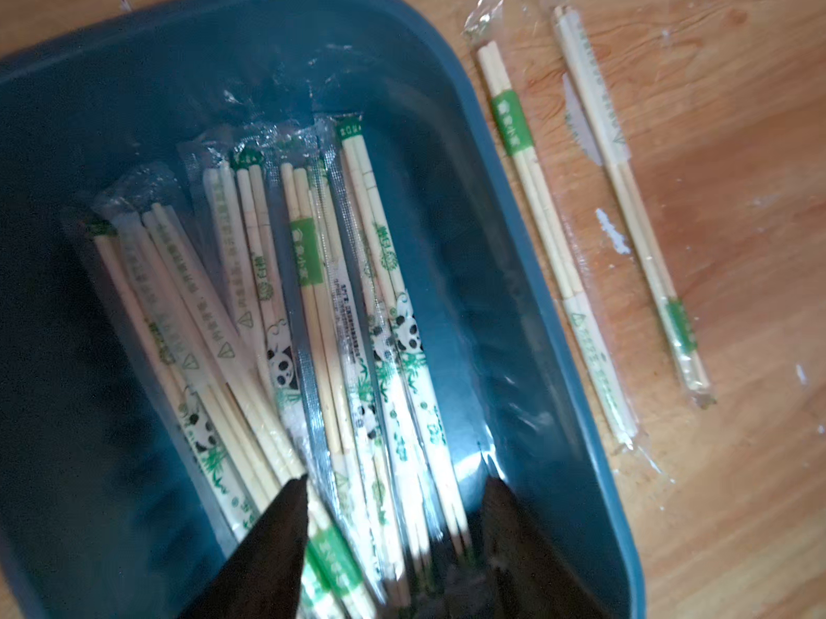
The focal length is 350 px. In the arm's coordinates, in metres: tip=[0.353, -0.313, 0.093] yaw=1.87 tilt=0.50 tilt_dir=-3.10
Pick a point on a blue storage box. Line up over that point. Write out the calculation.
Blue storage box: at (67, 459)
Going straight down, the gripper lands at: (368, 417)
Offset right in the image: about -0.099 m
Offset up in the image: about 0.002 m
Image right, in the arm's axes = (cos(yaw), sin(yaw)) = (cos(1.87), sin(1.87)) = (-0.295, 0.956)
Image up, in the arm's axes = (-sin(yaw), cos(yaw)) = (-0.956, -0.295)
Move = offset right * image right + offset up * image up = -0.099 * (-0.295, 0.956) + 0.002 * (-0.956, -0.295) = (0.027, -0.095) m
Goal = tip + move = (0.353, -0.313) + (0.027, -0.095) = (0.380, -0.408) m
Distance to move = sqrt(0.027^2 + (-0.095)^2) = 0.099 m
Lined up already (within 0.02 m)? 0.099 >= 0.02, so no
